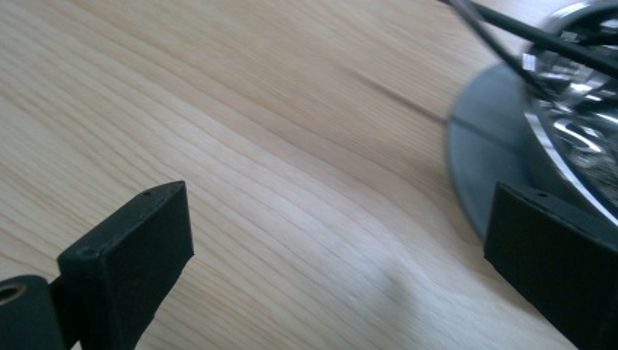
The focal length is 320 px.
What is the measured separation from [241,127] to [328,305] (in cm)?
9.8

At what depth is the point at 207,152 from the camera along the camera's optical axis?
0.161m

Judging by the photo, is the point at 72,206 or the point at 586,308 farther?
the point at 72,206

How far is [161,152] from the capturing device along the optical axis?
16.1 cm

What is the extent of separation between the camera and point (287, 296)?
0.431 ft

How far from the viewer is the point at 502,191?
0.277 ft

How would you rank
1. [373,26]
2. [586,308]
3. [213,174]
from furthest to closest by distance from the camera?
[373,26] → [213,174] → [586,308]

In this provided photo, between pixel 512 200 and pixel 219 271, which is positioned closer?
pixel 512 200

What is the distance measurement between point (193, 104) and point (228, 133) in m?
0.029

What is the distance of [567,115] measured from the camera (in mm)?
161

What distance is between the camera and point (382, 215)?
148mm

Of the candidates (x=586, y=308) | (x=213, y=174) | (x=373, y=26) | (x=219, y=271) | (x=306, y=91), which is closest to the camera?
(x=586, y=308)

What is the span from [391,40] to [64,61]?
199 mm

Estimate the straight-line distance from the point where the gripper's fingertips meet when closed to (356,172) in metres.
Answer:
0.048

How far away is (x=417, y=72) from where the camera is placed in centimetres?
18.8

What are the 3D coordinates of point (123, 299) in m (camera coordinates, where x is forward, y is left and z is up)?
(0.061, 0.036, -0.024)

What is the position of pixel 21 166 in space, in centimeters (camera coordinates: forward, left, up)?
(15.6, 14.2, 0.4)

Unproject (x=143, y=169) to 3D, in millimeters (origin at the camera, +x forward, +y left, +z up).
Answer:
(156, 82, 2)

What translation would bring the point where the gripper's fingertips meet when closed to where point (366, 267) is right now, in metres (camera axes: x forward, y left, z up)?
(0.025, -0.016, -0.034)

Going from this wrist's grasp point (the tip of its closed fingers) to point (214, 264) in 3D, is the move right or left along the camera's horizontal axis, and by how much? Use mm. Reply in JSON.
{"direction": "left", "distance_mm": 49}

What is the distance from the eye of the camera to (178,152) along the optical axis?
0.529 feet

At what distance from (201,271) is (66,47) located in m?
0.167

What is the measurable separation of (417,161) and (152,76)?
0.156 meters

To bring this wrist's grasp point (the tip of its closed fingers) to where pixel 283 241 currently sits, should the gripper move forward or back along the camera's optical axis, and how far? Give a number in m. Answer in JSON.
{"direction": "forward", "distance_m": 0.029}

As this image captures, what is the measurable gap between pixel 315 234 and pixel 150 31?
0.167m

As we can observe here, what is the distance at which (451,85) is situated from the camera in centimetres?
18.4

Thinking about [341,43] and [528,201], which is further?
[341,43]
